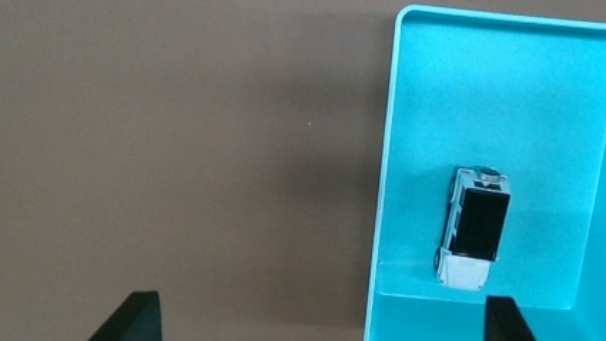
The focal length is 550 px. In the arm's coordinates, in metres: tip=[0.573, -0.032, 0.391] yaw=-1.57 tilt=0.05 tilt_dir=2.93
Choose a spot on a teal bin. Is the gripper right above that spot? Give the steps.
Teal bin: pixel (568, 106)
Going straight down, the gripper lands at: (354, 102)
Gap right in the picture ≈ 0.214 m
Gap up in the picture ≈ -0.006 m
Picture right, in the arm's axes = (cos(yaw), sin(yaw)) = (cos(-1.57), sin(-1.57)) = (0.001, -1.000)
Picture up, in the arm's axes = (-sin(yaw), cos(yaw)) = (1.000, 0.001)
Move = gap right × picture right + gap up × picture up = 0.214 × (0.001, -1.000) + (-0.006) × (1.000, 0.001) = (-0.006, -0.214) m
Target = tip + move = (0.573, -0.032) + (-0.006, -0.214) = (0.567, -0.246) m
Length of the move = √((-0.006)² + (-0.214)²) = 0.214 m
Lined up (within 0.02 m)? 0.214 ≥ 0.02, so no
